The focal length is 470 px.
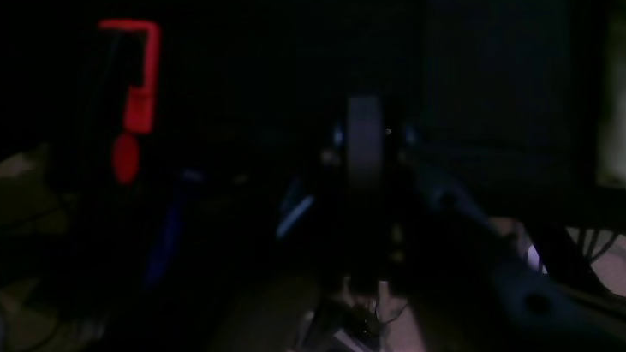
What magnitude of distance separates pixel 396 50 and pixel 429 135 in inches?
1.84

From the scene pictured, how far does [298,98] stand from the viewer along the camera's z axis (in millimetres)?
234

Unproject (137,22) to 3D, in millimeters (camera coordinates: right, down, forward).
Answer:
(-85, -76, 235)

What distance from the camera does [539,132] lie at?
218mm

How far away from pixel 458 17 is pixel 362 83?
0.060 metres

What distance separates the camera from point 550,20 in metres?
0.221

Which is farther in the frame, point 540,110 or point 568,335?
point 540,110

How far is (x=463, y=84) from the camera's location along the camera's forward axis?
224 mm

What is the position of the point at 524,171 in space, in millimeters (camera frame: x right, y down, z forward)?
(103, -2, 217)

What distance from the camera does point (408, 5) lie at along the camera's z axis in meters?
0.231

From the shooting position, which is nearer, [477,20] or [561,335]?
[561,335]

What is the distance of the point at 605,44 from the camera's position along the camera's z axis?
0.217 m

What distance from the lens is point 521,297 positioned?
62 millimetres

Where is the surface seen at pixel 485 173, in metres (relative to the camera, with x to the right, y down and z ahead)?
(0.084, -0.001, 0.219)

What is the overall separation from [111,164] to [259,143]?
2.59 inches

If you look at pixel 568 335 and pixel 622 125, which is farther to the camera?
pixel 622 125

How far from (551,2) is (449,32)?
0.055 m

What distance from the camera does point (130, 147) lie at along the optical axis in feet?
0.697

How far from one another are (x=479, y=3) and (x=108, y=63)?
180mm

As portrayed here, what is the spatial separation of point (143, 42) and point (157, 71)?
1.6cm

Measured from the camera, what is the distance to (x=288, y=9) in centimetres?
23.8
